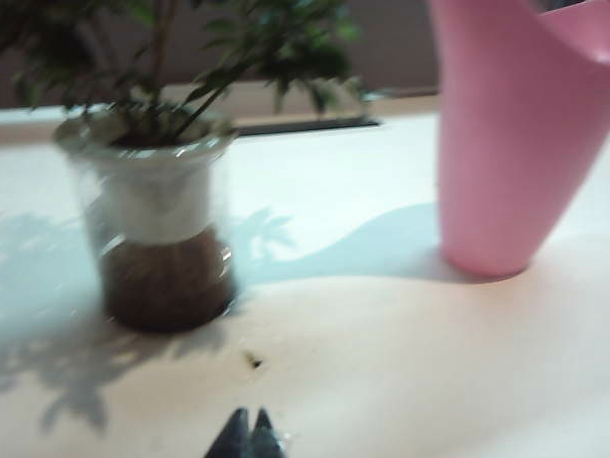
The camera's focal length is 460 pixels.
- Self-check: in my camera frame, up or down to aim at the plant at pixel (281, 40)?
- up
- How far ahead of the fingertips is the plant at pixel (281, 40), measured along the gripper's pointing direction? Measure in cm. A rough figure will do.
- 23 cm
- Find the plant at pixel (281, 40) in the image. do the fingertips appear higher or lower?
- lower
